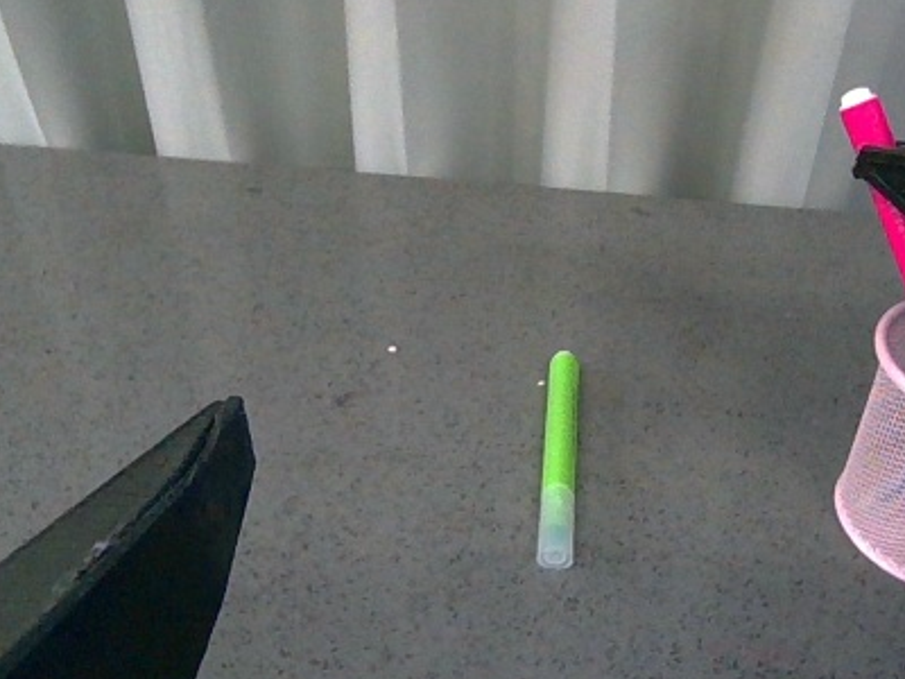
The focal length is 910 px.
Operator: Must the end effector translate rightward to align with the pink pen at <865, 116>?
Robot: Yes
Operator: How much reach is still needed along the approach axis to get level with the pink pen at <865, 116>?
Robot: That'd be 222 mm.
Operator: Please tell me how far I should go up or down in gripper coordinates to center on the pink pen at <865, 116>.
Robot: Move 49 mm down.
